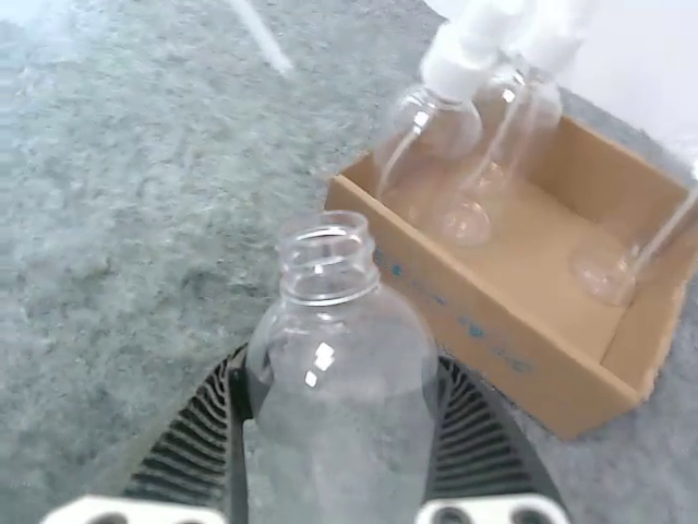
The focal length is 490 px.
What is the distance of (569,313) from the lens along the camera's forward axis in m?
0.258

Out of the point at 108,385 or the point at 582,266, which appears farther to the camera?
the point at 582,266

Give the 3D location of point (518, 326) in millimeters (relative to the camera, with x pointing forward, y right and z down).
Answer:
(201, 65, 26)

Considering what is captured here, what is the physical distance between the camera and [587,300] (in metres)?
0.265

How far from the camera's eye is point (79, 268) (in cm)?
22.5

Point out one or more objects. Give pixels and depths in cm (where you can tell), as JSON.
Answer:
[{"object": "box", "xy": [524, 284], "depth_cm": 26.5}, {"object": "open clear bottle", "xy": [333, 361]}]

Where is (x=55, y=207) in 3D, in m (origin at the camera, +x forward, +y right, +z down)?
(0.239, -0.148, -0.027)

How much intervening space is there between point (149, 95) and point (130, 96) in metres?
0.011

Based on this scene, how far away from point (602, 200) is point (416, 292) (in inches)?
5.74

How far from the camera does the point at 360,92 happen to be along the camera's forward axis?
342mm

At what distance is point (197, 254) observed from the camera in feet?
0.788

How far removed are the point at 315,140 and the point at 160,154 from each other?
0.090m

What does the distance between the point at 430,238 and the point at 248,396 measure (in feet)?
0.560

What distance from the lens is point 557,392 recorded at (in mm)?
205

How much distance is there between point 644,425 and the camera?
0.232m

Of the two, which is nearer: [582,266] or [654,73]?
[582,266]

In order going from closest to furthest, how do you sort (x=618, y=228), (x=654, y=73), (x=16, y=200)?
(x=16, y=200) → (x=618, y=228) → (x=654, y=73)

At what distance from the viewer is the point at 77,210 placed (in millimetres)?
241
